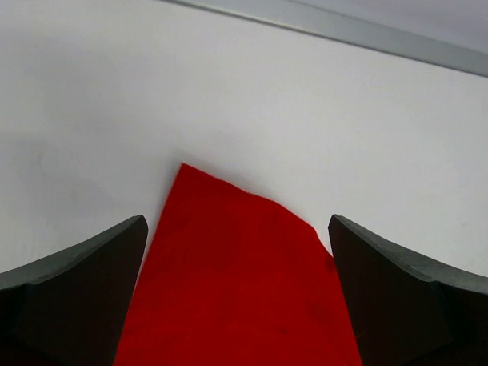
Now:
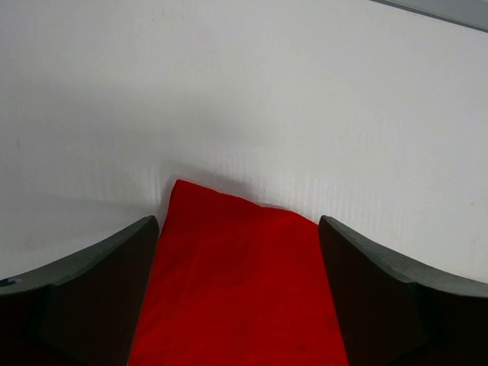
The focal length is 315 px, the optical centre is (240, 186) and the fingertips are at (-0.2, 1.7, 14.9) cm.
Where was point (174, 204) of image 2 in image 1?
[177, 182]
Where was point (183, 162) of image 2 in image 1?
[188, 152]
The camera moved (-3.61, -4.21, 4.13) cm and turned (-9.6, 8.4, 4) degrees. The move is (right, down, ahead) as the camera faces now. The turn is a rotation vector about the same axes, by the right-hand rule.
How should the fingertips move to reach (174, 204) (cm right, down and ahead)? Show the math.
In image 1: (177, 182)
Lens distortion: small
With the camera's turn undone = (177, 182) rotated by (9.6, -8.4, -4) degrees = (124, 134)
Parallax in y = 134 - 204 = -70 px
Pixels from centre = 134 - 186 = -52 px
Depth = (focal length × move down - pixels from centre × move ahead) / parallax = (315 × (-4.21) - (-52) × 4.13) / (-70) = (-1326.15 - (-214.76)) / (-70) = -1111.39 / (-70) = 15.9 cm
Right of the camera = (x - centre x) × depth / focal length = (174 - 240) × 15.9 / 315 = -3.3 cm
Down from the camera = (y - centre y) × depth / focal length = (204 - 186) × 15.9 / 315 = 0.9 cm
Offset = (right, down, depth) - fingertips = (-3.3, 0.9, 15.9) - (-0.2, 1.7, 14.9) = (-3.1, -0.8, 1.0) cm
Between the fingers? maybe
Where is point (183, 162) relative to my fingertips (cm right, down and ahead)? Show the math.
In image 1: (188, 152)
Lens distortion: small
With the camera's turn undone = (188, 152) rotated by (9.6, -8.4, -4) degrees = (132, 100)
Parallax in y = 100 - 162 = -62 px
Pixels from centre = 100 - 186 = -86 px
Depth = (focal length × move down - pixels from centre × move ahead) / parallax = (315 × (-4.21) - (-86) × 4.13) / (-62) = (-1326.15 - (-355.18)) / (-62) = -970.97 / (-62) = 15.7 cm
Right of the camera = (x - centre x) × depth / focal length = (183 - 240) × 15.7 / 315 = -2.8 cm
Down from the camera = (y - centre y) × depth / focal length = (162 - 186) × 15.7 / 315 = -1.2 cm
Offset = (right, down, depth) - fingertips = (-2.8, -1.2, 15.7) - (-0.2, 1.7, 14.9) = (-2.6, -2.9, 0.8) cm
Between the fingers? no
